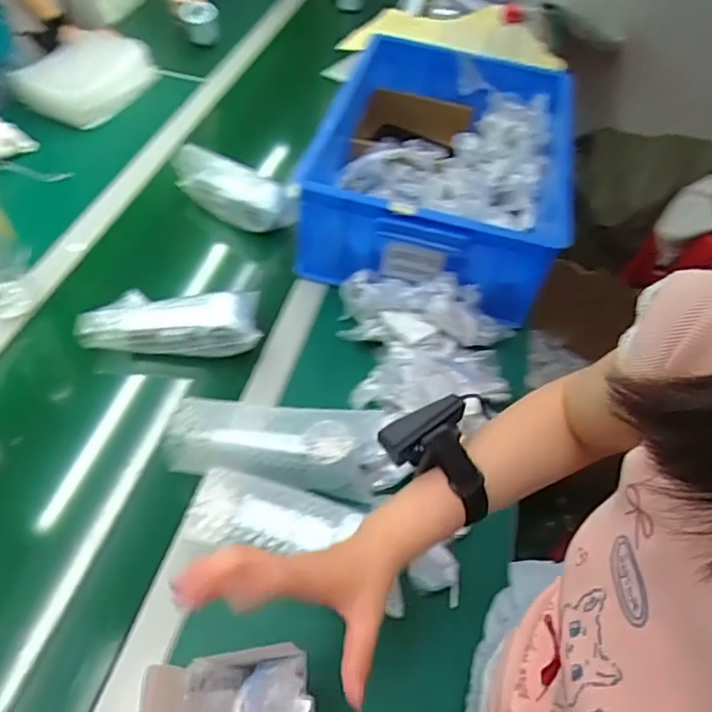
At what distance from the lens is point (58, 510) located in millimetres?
1051

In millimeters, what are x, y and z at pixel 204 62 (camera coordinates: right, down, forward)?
(-320, -621, 1237)

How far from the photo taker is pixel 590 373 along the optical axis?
0.452 meters

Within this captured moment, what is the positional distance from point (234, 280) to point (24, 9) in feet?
2.118

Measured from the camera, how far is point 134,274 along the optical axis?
1.005 meters

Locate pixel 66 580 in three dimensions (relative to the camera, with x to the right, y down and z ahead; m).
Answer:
(-0.546, 0.423, 1.106)

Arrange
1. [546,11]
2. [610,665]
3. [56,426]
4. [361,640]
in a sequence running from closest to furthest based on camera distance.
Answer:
[610,665], [361,640], [56,426], [546,11]

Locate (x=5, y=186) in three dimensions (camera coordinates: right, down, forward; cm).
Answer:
(-57.8, -28.1, 96.8)

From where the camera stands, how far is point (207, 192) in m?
0.921

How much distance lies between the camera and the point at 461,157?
2.993ft

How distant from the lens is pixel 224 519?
554mm

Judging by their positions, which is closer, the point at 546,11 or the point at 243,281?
the point at 243,281

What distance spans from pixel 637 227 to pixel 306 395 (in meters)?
1.419

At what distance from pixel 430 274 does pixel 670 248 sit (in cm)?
89.5

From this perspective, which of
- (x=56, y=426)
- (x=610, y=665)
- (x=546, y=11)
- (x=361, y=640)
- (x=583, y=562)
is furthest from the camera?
(x=546, y=11)

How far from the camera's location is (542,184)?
87.7 centimetres

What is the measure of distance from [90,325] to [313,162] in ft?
1.374

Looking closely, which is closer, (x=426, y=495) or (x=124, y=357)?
(x=426, y=495)

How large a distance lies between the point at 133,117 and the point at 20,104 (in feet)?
0.612

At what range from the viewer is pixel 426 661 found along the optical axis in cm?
55.7

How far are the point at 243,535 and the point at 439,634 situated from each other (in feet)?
0.706

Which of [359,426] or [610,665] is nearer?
[610,665]

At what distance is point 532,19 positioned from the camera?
1.276 metres
